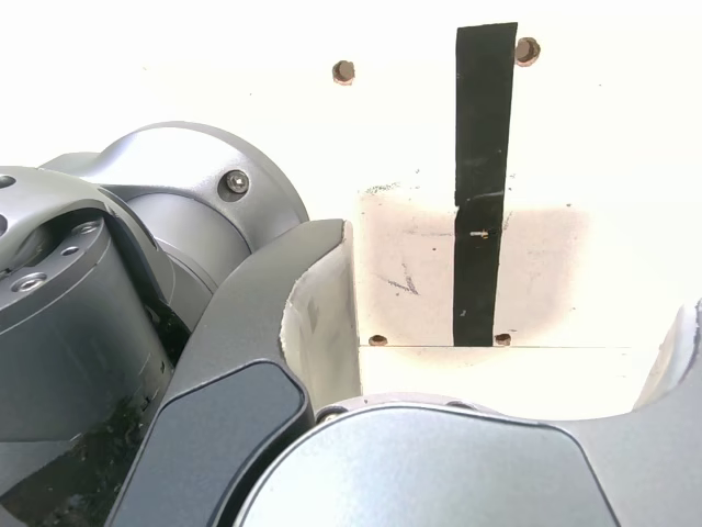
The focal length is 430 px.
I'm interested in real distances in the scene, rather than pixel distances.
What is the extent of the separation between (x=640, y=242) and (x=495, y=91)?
0.093 meters

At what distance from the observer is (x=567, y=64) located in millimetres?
148

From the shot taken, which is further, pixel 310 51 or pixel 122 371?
pixel 310 51

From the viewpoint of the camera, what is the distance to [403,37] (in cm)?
14.9

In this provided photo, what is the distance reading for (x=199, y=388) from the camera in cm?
7.0

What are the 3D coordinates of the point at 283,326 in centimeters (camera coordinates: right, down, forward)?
(-1.2, 1.2, 8.0)

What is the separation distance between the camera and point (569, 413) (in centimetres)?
24.7

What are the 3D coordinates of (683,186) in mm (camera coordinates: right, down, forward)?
(132, -30, 166)

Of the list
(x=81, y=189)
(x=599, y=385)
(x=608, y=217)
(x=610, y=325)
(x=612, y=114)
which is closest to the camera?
(x=81, y=189)

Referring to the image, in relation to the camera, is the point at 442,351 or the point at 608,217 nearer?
the point at 608,217

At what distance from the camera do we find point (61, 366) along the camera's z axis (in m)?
0.092

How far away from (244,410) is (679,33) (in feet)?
0.572

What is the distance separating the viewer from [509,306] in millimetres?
209

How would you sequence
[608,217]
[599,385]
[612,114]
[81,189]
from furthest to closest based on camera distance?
[599,385] → [608,217] → [612,114] → [81,189]

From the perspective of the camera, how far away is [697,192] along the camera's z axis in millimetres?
167

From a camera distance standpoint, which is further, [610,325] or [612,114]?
[610,325]

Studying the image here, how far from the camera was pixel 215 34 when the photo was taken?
156 millimetres

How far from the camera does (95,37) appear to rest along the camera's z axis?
16.2cm

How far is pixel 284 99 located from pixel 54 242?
0.329 ft

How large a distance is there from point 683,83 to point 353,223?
0.130m

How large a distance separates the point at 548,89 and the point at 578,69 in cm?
1.1

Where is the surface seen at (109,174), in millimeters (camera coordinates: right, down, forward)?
(-96, -36, 171)

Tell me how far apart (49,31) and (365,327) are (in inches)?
7.33
